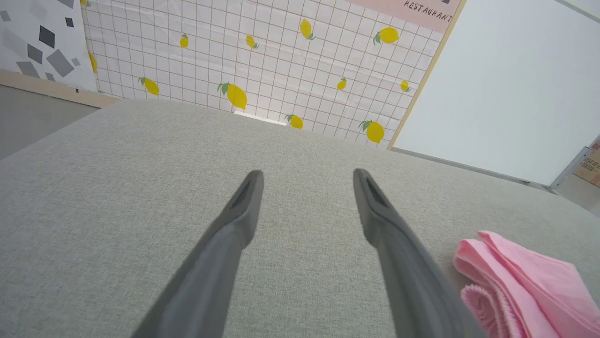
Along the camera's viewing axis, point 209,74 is 86cm out.
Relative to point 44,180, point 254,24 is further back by 55cm.
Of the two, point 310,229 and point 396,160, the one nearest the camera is point 310,229.
